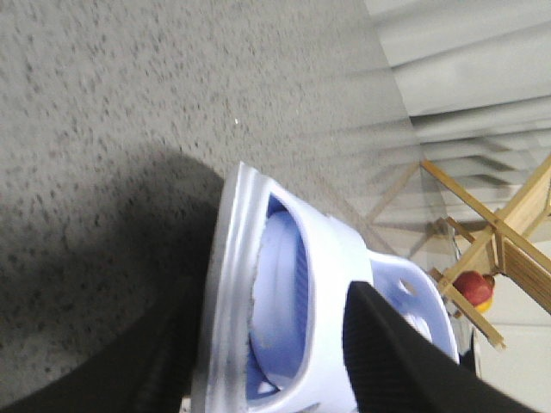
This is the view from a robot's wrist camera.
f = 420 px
[request] For this photo, is point <89, 135> or point <468, 176> closer to the camera?
1) point <89, 135> 2) point <468, 176>
[reply] 1)
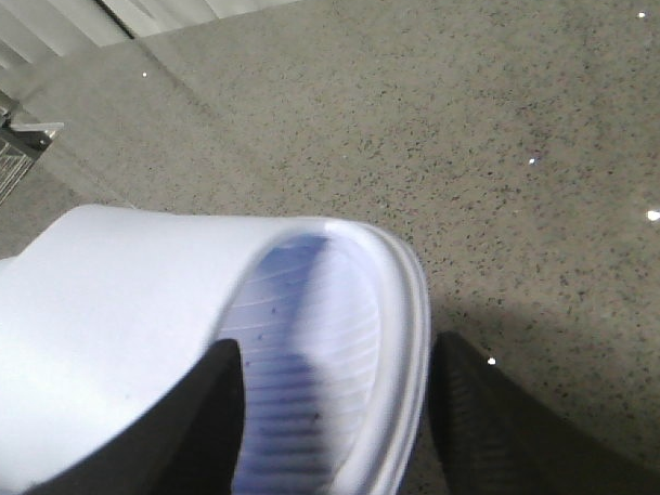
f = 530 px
[request] For this photo, is point <298, 23> or point <54, 373> closer to the camera?
1) point <298, 23> 2) point <54, 373>
[reply] 2)
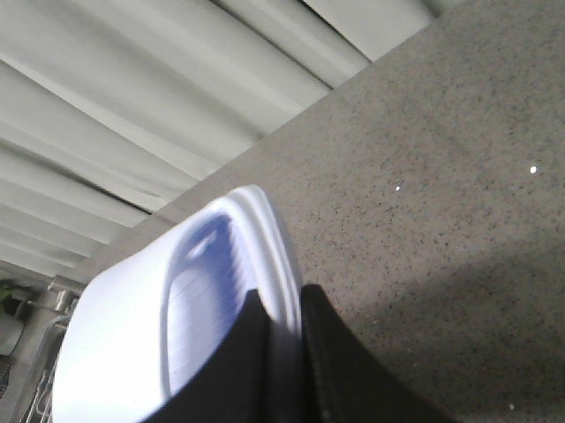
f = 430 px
[request] For this photo, is point <466, 135> or point <86, 58> closer to the camera?
1) point <86, 58> 2) point <466, 135>
[reply] 2)
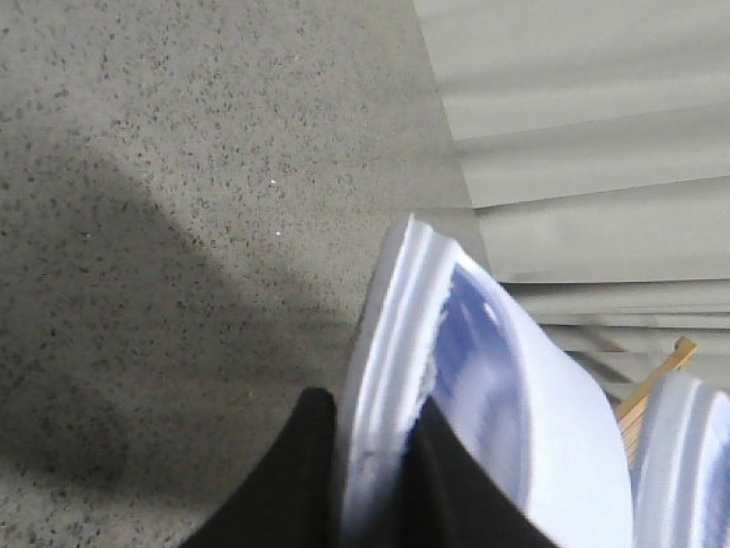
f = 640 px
[request] For this photo, is point <570, 261> or point <181, 433> closer to the camera?
1) point <570, 261> 2) point <181, 433>
[reply] 2)
